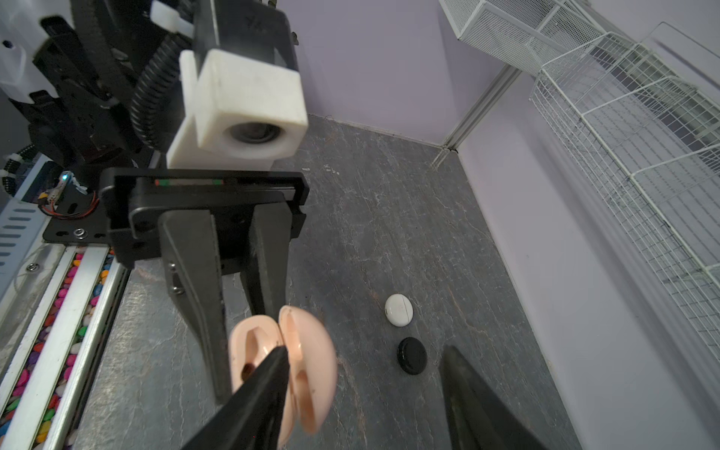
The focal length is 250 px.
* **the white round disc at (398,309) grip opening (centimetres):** 4.8
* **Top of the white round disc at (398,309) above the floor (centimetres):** 2.1
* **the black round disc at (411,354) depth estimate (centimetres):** 39.2
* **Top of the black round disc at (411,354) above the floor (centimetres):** 1.8
